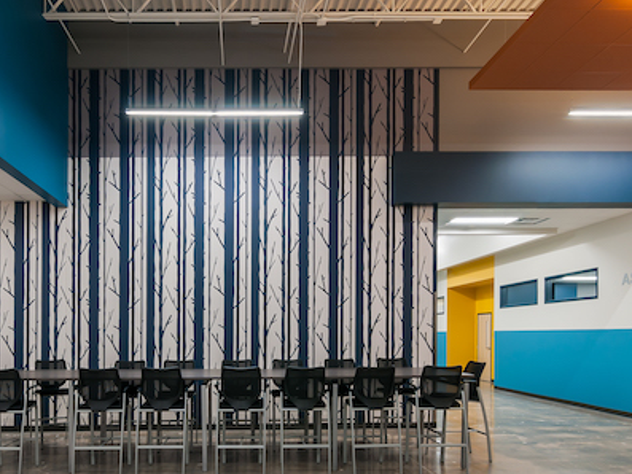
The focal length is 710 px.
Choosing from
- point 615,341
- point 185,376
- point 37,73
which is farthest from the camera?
point 615,341

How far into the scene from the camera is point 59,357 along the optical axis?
28.8 feet

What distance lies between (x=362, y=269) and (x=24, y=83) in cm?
439

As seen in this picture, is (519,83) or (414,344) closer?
(519,83)

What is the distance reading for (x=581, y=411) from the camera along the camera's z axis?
33.8 feet

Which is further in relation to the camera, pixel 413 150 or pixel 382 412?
pixel 413 150

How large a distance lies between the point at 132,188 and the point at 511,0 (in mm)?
5246

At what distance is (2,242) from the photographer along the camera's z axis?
8.88 m

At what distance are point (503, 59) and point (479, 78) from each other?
2.20 feet

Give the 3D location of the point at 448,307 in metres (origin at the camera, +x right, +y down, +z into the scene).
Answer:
(3.28, 1.75, 17.49)

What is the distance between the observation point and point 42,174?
7.90 m

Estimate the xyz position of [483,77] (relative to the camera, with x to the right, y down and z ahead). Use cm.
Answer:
(177, -170, 740)

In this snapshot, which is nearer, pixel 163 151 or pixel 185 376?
pixel 185 376

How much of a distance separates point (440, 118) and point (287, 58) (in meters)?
2.11

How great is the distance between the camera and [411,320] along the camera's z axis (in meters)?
8.86

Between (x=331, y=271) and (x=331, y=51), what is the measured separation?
9.21 ft

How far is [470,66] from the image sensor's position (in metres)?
9.01

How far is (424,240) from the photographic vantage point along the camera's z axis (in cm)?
896

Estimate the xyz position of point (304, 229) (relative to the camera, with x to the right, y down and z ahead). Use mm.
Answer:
(-138, -93, 8971)

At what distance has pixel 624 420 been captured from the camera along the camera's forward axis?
9.16 m

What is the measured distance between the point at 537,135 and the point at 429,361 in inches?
126

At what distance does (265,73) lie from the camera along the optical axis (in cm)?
907

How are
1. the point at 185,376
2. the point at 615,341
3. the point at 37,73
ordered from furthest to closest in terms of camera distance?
the point at 615,341, the point at 37,73, the point at 185,376
